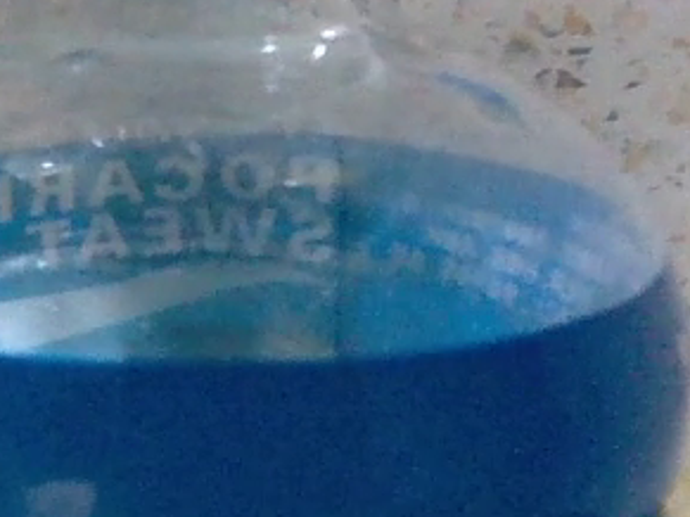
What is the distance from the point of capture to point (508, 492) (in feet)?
0.20

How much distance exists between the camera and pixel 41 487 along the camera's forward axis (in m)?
0.05

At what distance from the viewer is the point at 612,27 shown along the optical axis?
0.09 m

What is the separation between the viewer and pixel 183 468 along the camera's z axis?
0.167 feet

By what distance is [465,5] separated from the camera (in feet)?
0.30

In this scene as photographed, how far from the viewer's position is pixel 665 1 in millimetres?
89

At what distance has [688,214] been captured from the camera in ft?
0.31

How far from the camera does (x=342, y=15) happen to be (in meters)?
0.09
